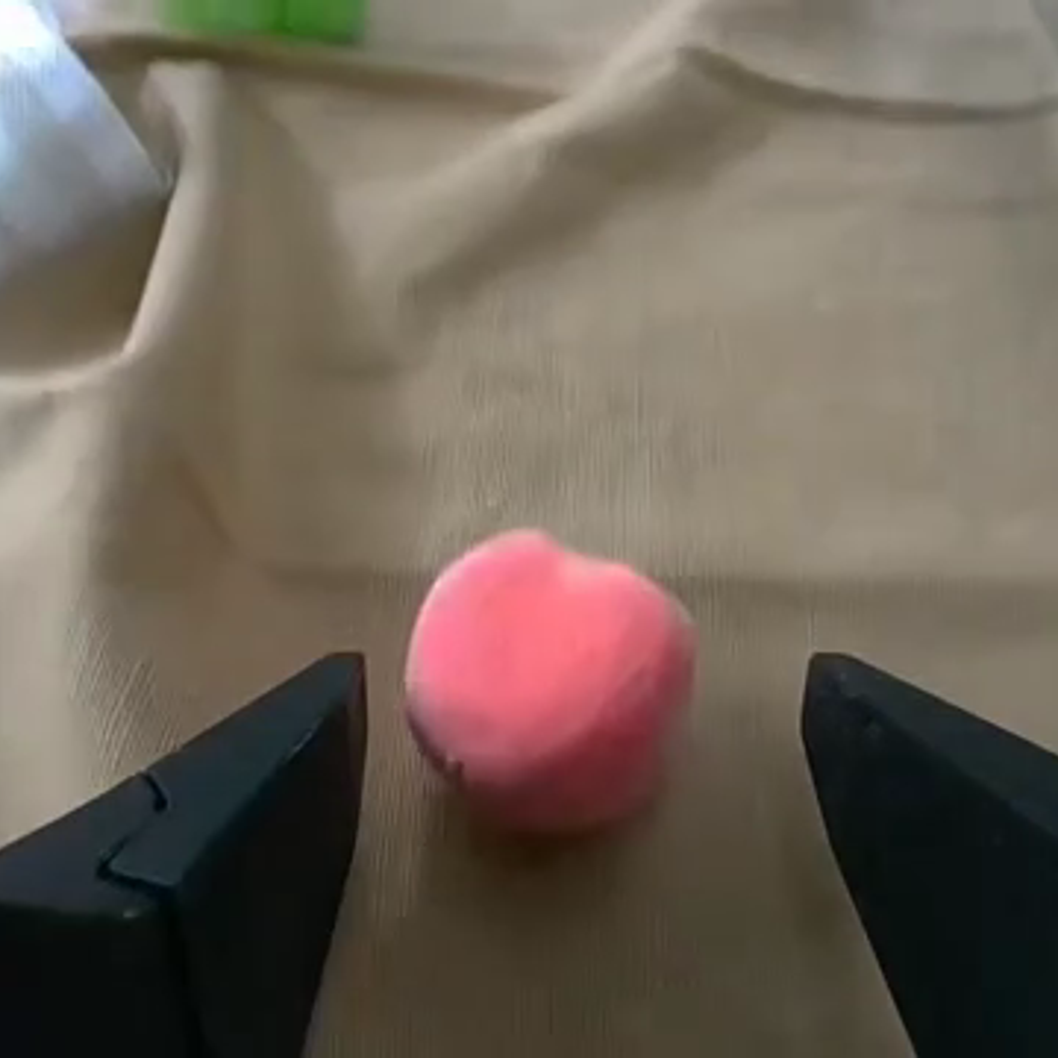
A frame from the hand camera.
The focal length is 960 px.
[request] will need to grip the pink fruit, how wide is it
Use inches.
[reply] About 1.2 inches.
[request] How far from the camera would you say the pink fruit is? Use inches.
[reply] About 3.8 inches.
